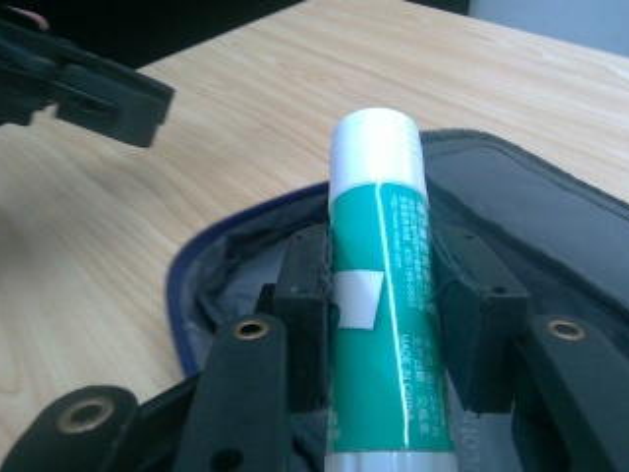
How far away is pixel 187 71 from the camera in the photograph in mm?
417

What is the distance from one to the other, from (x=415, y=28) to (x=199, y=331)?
401 millimetres

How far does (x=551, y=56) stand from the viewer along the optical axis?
0.38 metres

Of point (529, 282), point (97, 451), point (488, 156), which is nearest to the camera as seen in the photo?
point (97, 451)

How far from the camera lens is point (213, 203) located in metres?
0.28

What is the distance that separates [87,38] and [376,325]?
21.39 inches

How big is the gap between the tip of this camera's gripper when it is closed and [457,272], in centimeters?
3.5

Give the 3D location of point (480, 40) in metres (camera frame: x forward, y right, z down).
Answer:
(0.413, 0.166, -0.195)

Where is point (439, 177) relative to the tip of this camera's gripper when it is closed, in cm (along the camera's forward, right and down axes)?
(11.0, 4.9, -3.7)

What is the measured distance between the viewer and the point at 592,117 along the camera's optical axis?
0.31m

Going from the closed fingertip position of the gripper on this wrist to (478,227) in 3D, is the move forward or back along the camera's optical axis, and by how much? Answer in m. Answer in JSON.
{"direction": "forward", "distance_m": 0.087}

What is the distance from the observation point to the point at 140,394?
0.645ft

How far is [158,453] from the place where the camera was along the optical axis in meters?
0.06

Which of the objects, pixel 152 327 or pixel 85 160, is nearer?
pixel 152 327

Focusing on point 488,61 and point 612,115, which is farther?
point 488,61

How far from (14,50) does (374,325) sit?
183 mm

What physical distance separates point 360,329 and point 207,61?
1.359 feet

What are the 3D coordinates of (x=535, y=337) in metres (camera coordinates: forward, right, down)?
(0.063, 0.034, 0.016)

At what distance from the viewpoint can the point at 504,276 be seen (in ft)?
0.24

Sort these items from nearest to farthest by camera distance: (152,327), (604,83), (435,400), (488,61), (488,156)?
1. (435,400)
2. (152,327)
3. (488,156)
4. (604,83)
5. (488,61)

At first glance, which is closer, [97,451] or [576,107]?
[97,451]

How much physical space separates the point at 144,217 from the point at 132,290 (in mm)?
58

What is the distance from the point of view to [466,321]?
0.238 ft

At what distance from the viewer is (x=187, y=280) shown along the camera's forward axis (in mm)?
191

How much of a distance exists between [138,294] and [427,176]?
0.546 ft

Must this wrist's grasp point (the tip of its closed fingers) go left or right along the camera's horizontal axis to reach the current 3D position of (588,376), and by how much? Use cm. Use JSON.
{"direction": "right", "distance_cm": 1.9}

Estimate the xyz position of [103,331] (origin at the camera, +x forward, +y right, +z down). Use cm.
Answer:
(22.2, -10.5, 4.8)
